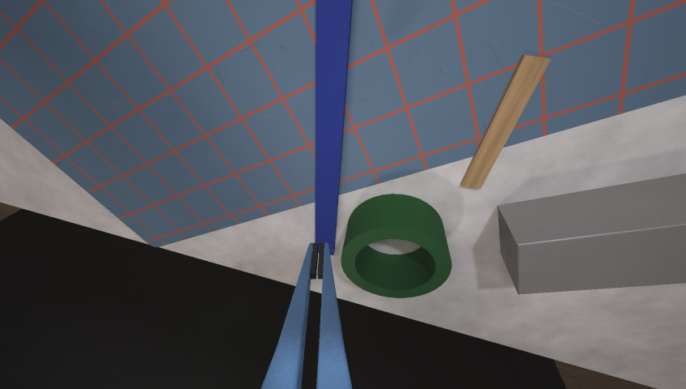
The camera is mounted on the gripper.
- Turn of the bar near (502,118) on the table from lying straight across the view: 84 degrees
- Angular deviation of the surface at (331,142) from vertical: 90 degrees
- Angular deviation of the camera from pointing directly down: 38 degrees
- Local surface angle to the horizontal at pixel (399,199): 90 degrees
